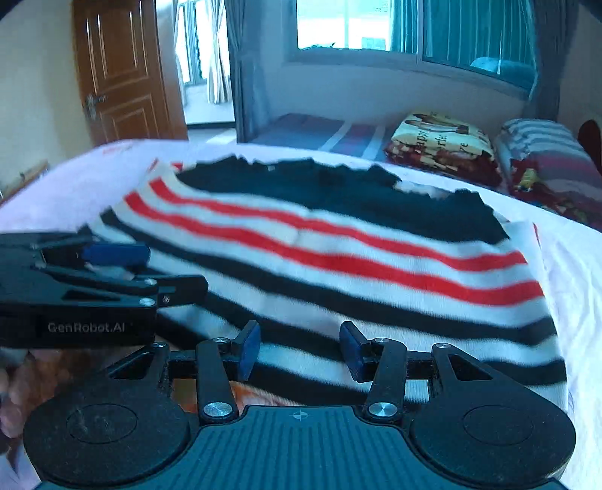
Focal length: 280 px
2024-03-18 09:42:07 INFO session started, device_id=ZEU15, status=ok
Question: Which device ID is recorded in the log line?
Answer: ZEU15

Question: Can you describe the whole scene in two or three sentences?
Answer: A striped knit garment in white, black and red lies spread out on a bed, with a dark gripper in the foreground. Behind it are a window with curtains, a door standing open and some folded or patterned textiles. A hand is partly visible at the left edge.

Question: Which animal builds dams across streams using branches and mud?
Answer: The beaver

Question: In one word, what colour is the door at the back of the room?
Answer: Brown

Question: How far does the camera sit from the wooden door near (120, 71)? (in meters) Reply in plain English.
Answer: Depth: 1.45 metres.

Question: Camera distance of pixel (101, 300)? (in meters) Reply in plain English.
Answer: Around 0.10 metres.

Question: I'm trying to figure out how much farther back pixel (318, 107) is than the sweater near (338, 256). Any idea? (in meters) Reply in plain English.
Answer: Pixel (318, 107) is 1.44 metres farther back.

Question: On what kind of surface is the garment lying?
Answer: It is lying on a bed covered with a pale sheet.

Question: Checking: how far is pixel (222, 330) from my camera right now? (in meters) Reply in plain English.
Answer: Estimated at 0.17 metres.

